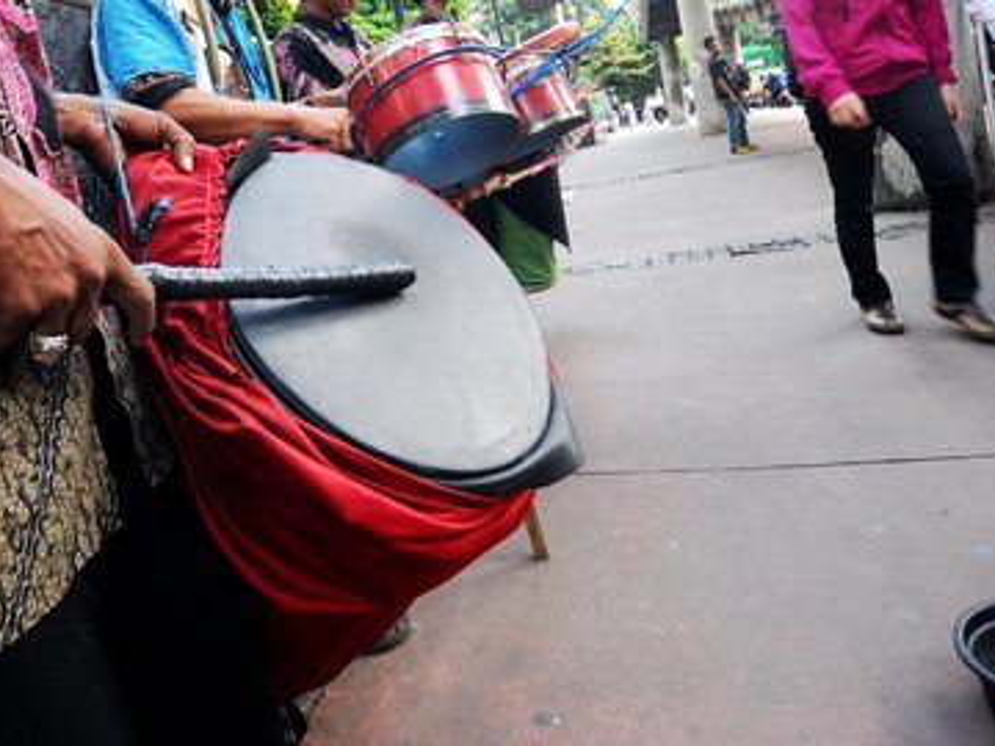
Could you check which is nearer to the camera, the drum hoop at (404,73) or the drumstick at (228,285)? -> The drumstick.
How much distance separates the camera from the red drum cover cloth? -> The red drum cover cloth sits about 78.4 centimeters away.
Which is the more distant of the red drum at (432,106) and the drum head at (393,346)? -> I'd go with the red drum.
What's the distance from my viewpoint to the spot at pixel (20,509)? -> Roughly 73.1 centimeters.
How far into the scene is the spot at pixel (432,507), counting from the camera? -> Approximately 82.8 centimeters.
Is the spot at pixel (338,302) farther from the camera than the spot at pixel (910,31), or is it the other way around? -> That would be the spot at pixel (910,31).
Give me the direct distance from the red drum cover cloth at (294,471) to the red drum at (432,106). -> Approximately 105.4 centimeters.
